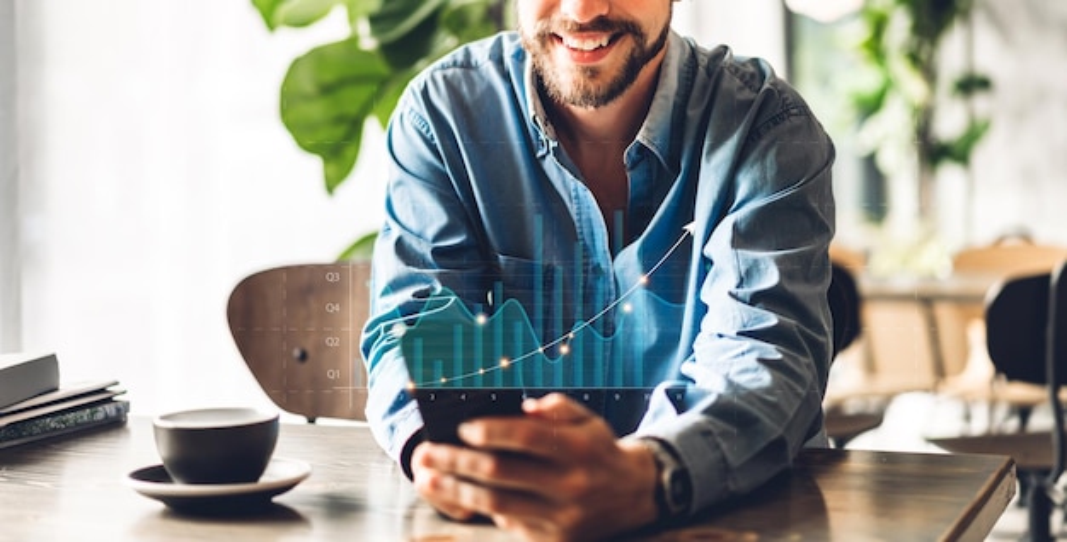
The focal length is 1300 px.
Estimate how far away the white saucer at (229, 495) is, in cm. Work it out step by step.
Edge pixels: (125, 482), (311, 472)
Real size ≈ 13.0 cm
Size in pixels = √((311 − 125)² + (482 − 472)²) = 186 px
Distance from the camera = focal length × real size ÷ size in pixels = 1300 × 13.0 ÷ 186 = 90.9 cm
